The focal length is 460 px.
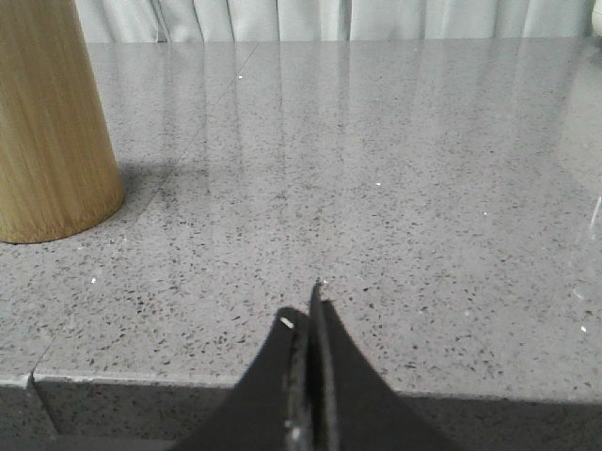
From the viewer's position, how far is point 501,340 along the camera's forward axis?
19.2cm

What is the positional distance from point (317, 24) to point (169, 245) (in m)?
0.56

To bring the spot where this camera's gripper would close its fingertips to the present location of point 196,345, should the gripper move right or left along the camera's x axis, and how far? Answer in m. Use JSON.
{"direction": "left", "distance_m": 0.046}

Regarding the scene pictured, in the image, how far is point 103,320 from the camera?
8.21 inches

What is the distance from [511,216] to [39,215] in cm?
26.6

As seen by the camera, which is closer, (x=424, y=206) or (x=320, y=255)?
(x=320, y=255)

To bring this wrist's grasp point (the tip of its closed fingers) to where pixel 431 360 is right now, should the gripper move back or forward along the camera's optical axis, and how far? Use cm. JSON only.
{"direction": "forward", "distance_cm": 6.8}

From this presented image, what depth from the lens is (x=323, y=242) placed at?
25.6cm

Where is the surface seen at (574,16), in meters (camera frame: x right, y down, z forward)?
(0.401, -0.288, 0.678)

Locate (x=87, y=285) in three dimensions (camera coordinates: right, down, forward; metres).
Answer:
(-0.104, 0.035, 0.230)

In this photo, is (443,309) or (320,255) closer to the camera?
(443,309)

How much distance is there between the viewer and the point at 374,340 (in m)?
0.19

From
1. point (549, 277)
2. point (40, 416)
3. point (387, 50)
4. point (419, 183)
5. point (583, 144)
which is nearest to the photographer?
point (40, 416)

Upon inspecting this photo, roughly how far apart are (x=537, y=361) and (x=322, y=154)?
8.58 inches

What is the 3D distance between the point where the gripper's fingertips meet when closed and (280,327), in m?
0.02

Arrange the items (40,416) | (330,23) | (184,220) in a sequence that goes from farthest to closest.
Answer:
(330,23)
(184,220)
(40,416)

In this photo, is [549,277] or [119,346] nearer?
[119,346]

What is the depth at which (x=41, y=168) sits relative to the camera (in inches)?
9.54

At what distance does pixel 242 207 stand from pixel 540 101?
0.33 meters

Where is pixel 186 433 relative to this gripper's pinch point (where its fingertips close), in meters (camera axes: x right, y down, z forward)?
(-0.048, 0.056, 0.071)

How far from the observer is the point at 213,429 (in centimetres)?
6.7

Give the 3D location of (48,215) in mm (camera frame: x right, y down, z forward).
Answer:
(-137, 0, 256)

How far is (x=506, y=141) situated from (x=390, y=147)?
9.2cm

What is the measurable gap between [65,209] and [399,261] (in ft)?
0.60

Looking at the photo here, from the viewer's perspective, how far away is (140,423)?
189 mm

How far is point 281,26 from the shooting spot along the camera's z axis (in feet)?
2.33

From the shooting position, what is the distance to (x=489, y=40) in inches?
26.89
